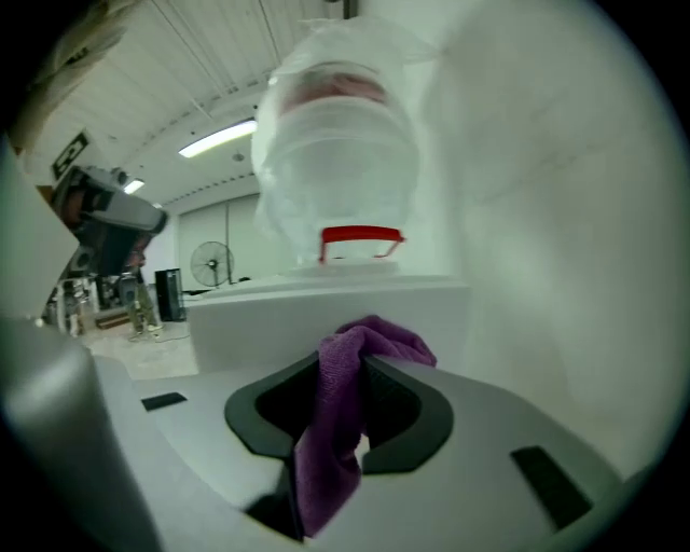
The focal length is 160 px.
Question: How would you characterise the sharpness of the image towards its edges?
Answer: The areas near the edges of the image appear noticeably blurred.

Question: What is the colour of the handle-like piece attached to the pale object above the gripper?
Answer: Red

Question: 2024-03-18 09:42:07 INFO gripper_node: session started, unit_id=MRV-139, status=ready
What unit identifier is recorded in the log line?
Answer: MRV-139

Question: Quick check: how far is the fan @ (211, 264) from the point at (223, 235) (meters)?
Answer: 1.20 m

Question: is the point at (440, 139) nearer to camera compared to the point at (248, 188)
Answer: Yes

Question: camera-to-point at (218, 204) minus camera-to-fan @ (211, 264) (meters)?
Answer: 0.76 m

Question: I'd like to know which is nearer the camera: the point at (458, 208) or the point at (207, 268).
Answer: The point at (458, 208)

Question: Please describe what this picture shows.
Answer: A wide-angle view from a gripper shows its dark fingers holding a piece of fabric in front of a white surface, with a pale translucent object behind it and a room containing a fan and various equipment in the background.

